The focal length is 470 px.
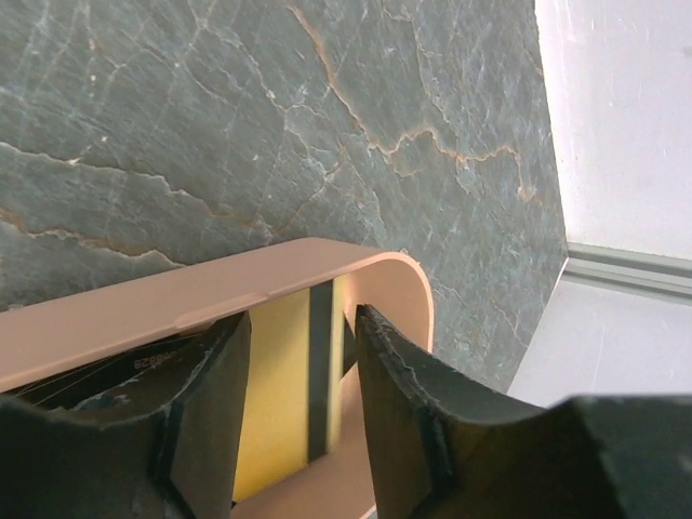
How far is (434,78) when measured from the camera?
232 mm

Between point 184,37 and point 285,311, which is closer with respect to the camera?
point 184,37

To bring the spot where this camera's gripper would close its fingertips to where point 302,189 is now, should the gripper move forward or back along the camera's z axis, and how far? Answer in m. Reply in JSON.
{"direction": "forward", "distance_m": 0.029}

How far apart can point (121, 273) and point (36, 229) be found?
0.025 meters

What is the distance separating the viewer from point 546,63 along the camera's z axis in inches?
13.12

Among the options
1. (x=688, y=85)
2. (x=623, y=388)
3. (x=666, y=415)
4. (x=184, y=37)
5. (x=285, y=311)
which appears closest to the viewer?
(x=666, y=415)

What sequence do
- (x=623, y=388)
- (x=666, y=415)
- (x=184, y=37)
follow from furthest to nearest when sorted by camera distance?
1. (x=623, y=388)
2. (x=184, y=37)
3. (x=666, y=415)

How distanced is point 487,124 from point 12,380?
27.0 cm

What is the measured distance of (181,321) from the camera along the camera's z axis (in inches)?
4.00

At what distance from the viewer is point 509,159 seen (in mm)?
318

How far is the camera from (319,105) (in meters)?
0.176

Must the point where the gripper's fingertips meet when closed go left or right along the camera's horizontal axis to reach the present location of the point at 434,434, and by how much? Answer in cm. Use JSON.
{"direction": "right", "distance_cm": 2.5}

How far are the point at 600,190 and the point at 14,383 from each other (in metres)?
0.454

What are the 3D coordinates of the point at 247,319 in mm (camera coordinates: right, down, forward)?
(-27, 17, 127)

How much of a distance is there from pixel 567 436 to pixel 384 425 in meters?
0.057

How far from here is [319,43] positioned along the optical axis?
17.0cm

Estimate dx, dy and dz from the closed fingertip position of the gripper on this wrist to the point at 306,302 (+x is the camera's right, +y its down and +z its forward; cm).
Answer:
(0.0, -0.2, 2.1)

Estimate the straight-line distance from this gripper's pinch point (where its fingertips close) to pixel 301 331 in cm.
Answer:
2.3

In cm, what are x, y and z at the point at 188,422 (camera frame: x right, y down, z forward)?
(-2.3, 2.4, 6.6)

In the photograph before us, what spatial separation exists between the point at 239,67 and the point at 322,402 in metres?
0.124

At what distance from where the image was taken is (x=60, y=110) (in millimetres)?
109

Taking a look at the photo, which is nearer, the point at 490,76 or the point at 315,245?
the point at 315,245

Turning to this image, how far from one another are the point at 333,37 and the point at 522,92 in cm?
18.4

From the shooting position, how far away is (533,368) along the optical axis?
44.7cm

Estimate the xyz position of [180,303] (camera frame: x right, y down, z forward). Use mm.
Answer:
(-40, 11, 110)

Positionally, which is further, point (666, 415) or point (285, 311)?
point (285, 311)

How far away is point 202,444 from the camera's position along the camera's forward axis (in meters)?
0.073
